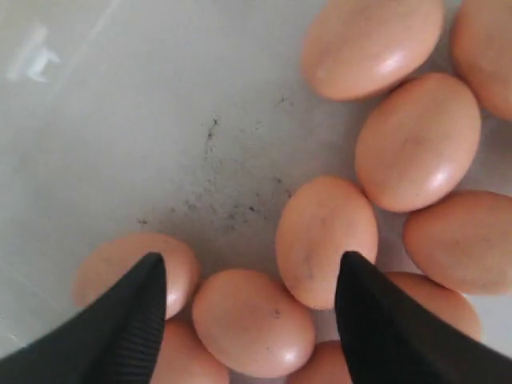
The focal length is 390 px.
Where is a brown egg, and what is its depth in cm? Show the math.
Location: (418, 140)
Edge pixels: (383, 102), (455, 185)
Apparent size = √((455 − 383)² + (185 − 102)²) = 110 px
Real size ≈ 4.2 cm
Distance = focal length × real size ÷ apparent size = 390 × 4.2 ÷ 110 = 14.9 cm
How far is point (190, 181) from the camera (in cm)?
21.1
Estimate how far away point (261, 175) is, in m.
0.205
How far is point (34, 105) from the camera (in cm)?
21.6
